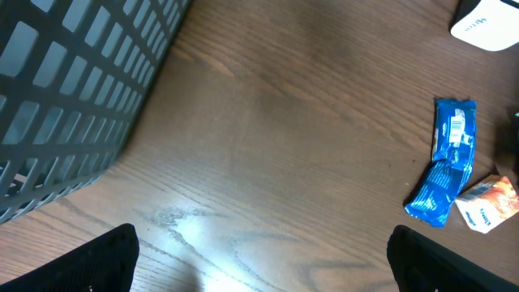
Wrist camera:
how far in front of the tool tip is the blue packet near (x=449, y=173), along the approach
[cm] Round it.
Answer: About 25 cm.
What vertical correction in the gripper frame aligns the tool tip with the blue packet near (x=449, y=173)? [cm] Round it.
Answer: 13 cm down.
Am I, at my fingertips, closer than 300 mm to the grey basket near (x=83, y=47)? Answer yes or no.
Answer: Yes.
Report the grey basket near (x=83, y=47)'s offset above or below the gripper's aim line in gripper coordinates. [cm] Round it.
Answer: 5 cm up.
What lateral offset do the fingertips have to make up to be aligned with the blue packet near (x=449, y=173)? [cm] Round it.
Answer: 27 cm right.
